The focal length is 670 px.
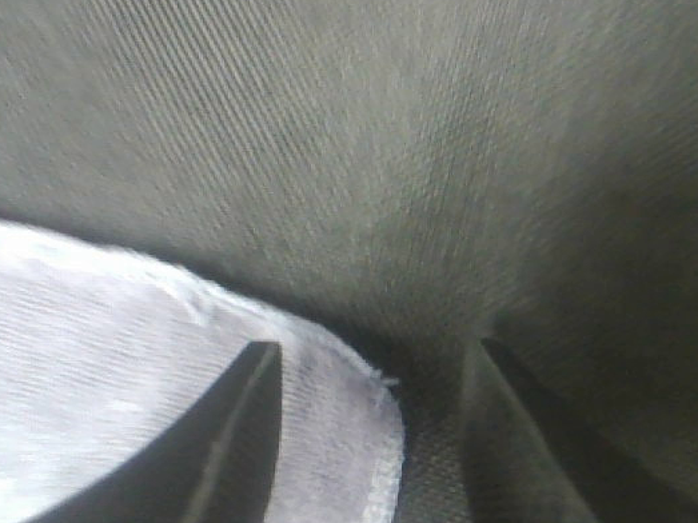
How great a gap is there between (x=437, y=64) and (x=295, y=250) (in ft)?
0.160

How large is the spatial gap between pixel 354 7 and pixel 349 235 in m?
0.048

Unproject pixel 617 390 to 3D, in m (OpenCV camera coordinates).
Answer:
(0.054, 0.026, 0.135)

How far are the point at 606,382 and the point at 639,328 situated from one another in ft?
0.041

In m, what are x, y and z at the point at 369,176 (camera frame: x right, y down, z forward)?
(0.004, -0.018, 0.138)

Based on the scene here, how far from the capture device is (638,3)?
0.432 feet

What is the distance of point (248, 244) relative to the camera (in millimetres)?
141

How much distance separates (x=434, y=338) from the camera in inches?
5.48

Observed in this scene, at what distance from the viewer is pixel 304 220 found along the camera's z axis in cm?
14.0

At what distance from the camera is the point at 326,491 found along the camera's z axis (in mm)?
140

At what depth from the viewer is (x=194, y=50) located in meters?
0.140

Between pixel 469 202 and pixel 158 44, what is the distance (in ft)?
0.240

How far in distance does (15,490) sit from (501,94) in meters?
0.130

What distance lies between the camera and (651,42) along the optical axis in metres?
0.132

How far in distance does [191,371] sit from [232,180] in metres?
0.041

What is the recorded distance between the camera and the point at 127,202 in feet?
0.466

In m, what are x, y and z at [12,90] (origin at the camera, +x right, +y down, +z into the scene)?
(-0.071, -0.036, 0.142)

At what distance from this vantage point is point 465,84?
136mm
